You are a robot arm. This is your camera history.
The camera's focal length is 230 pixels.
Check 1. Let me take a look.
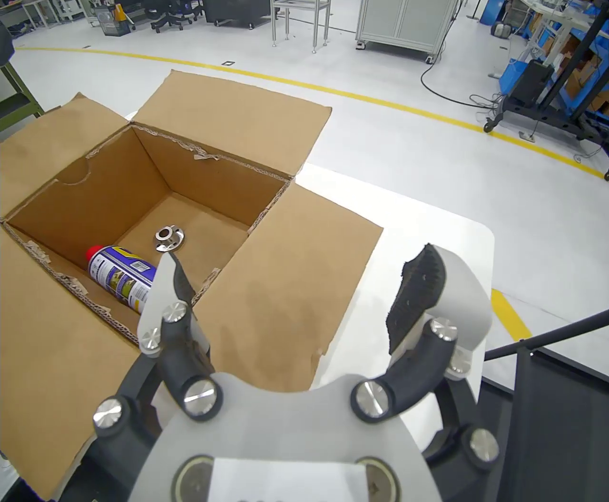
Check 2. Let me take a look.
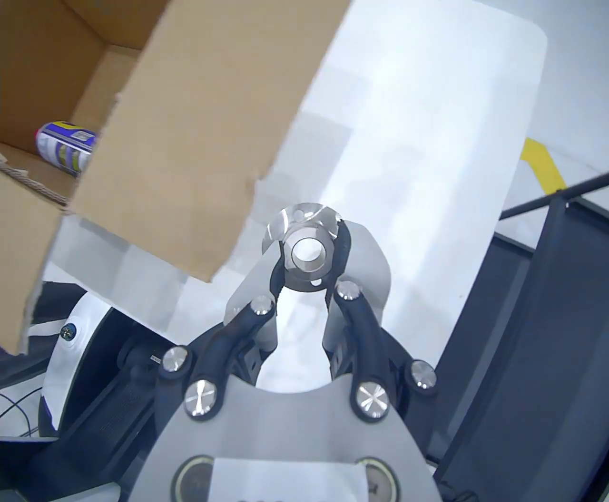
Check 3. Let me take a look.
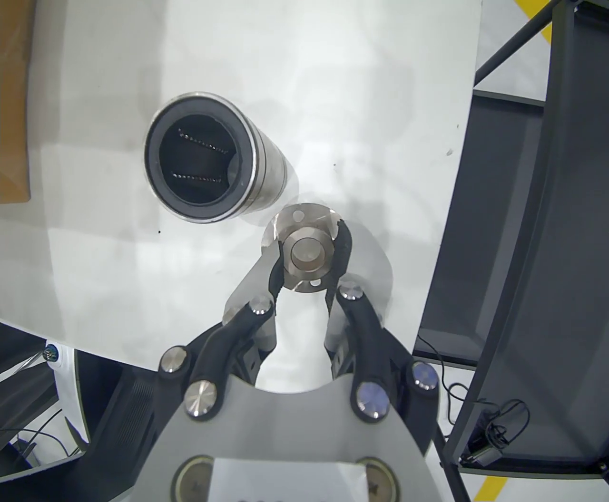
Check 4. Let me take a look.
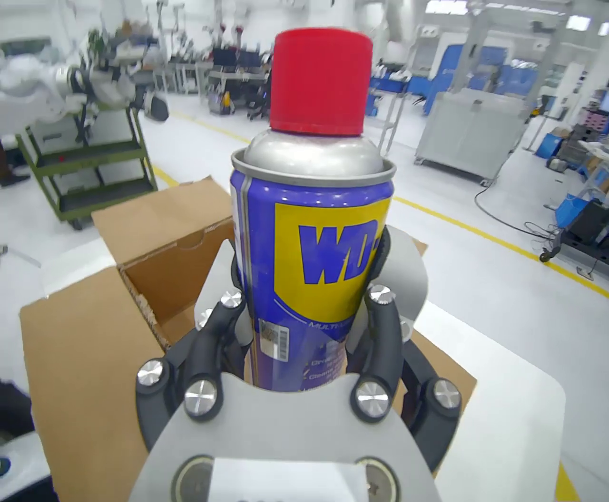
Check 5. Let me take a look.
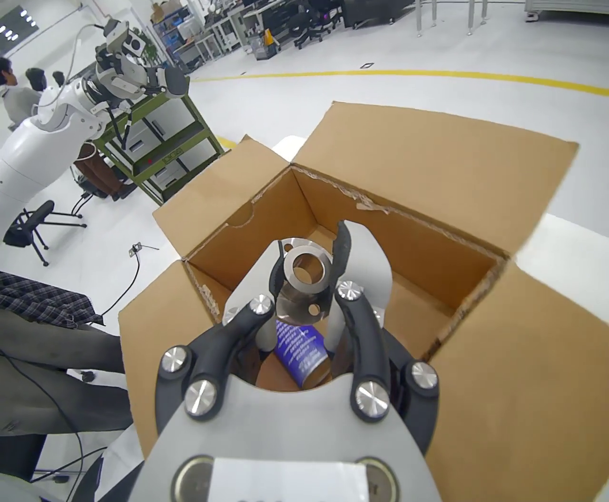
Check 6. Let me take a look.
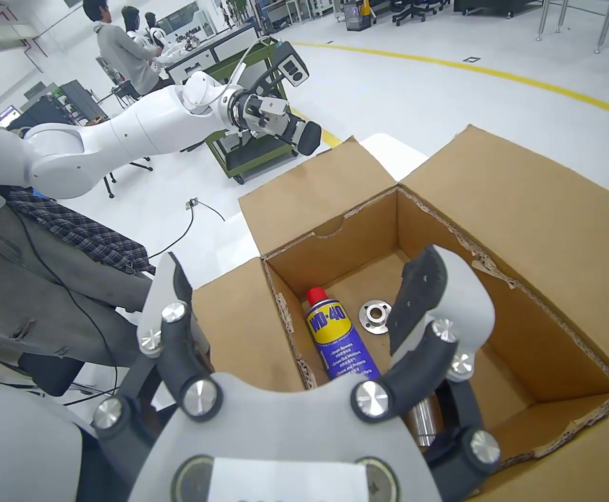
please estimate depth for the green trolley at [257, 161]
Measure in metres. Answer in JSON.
{"estimate_m": 1.69}
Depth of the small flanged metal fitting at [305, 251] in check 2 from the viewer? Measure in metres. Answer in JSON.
{"estimate_m": 0.12}
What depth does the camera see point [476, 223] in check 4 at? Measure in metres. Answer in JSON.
{"estimate_m": 1.95}
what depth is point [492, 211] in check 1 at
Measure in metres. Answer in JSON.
{"estimate_m": 1.27}
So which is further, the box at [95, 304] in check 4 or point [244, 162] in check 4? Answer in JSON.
{"estimate": "box at [95, 304] in check 4"}
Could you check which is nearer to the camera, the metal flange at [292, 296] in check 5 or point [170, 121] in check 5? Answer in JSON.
{"estimate": "metal flange at [292, 296] in check 5"}
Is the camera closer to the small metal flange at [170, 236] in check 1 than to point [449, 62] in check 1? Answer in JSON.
{"estimate": true}
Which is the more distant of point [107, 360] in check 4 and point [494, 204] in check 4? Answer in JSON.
{"estimate": "point [494, 204] in check 4"}
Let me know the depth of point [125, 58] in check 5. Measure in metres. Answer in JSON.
{"estimate_m": 0.34}
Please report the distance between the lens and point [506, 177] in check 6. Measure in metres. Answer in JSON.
{"estimate_m": 0.24}
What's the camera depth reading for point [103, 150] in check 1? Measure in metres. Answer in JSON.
{"estimate_m": 0.34}
